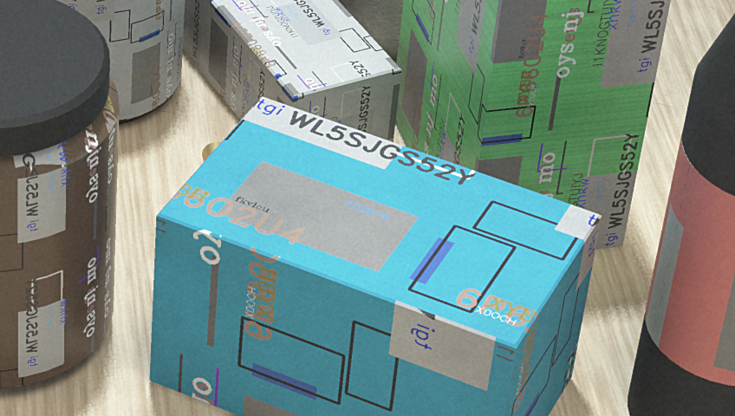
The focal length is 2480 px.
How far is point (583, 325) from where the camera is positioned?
890 millimetres

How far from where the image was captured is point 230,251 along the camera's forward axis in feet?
2.613

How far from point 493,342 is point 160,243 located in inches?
4.62

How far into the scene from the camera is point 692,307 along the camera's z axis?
80.1 cm

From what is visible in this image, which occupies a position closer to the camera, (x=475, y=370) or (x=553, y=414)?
(x=475, y=370)

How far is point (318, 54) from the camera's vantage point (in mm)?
940

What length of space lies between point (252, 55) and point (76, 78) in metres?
0.162

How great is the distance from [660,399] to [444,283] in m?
0.095

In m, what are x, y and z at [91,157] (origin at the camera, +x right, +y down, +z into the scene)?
(-0.088, -0.016, 0.792)

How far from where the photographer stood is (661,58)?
102.5 cm

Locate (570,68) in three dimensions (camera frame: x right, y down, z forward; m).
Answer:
(0.071, -0.049, 0.864)

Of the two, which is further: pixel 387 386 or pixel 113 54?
pixel 113 54

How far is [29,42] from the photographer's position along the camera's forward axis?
0.800 metres

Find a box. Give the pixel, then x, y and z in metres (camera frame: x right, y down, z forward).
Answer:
(363, 279), at (-0.001, 0.023, 0.784)

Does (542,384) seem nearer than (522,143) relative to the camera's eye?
Yes

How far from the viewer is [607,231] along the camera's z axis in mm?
919

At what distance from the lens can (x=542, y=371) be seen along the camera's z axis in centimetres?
81.5

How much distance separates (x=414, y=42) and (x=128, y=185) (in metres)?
0.120
